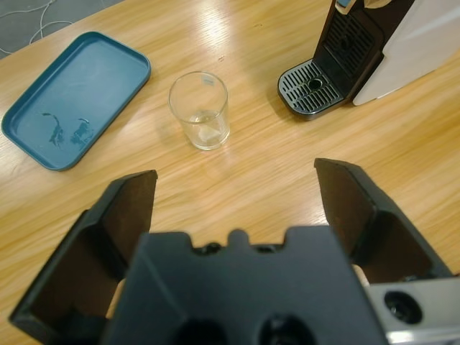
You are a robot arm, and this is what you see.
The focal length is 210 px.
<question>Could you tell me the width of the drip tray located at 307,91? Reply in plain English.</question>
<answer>The estimated width of the drip tray located at 307,91 is 7.4 cm.</answer>
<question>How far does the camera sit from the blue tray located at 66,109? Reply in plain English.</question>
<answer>From where the picture was taken, the blue tray located at 66,109 is about 35.5 cm away.</answer>
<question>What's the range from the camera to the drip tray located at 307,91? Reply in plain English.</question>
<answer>The estimated depth of the drip tray located at 307,91 from the camera is 31.6 cm.</answer>
